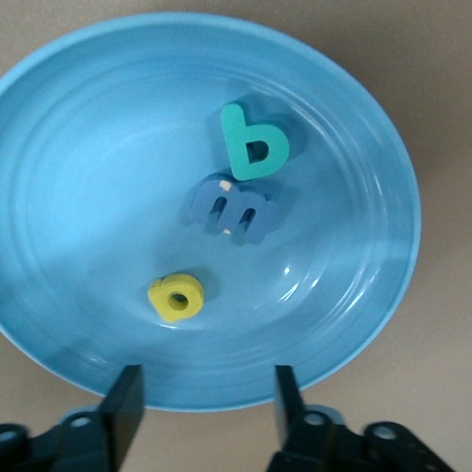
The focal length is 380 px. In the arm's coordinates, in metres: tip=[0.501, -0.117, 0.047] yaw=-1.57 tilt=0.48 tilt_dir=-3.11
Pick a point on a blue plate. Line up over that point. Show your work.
Blue plate: at (84, 157)
Going straight down, the gripper lands at: (210, 313)
Error right in the image ≈ -0.049 m
Error up in the image ≈ 0.085 m
Image right, in the arm's axes = (cos(yaw), sin(yaw)) = (cos(-1.57), sin(-1.57)) = (0.001, -1.000)
Image up, in the arm's axes = (-sin(yaw), cos(yaw)) = (1.000, 0.001)
Move = error right · image right + error up · image up = -0.049 · (0.001, -1.000) + 0.085 · (1.000, 0.001) = (0.085, 0.049) m
Goal = tip + move = (0.501, -0.117) + (0.085, 0.049) = (0.586, -0.068) m
Distance to move = √(0.085² + 0.049²) = 0.098 m
Already lined up (within 0.02 m)? 0.098 ≥ 0.02, so no
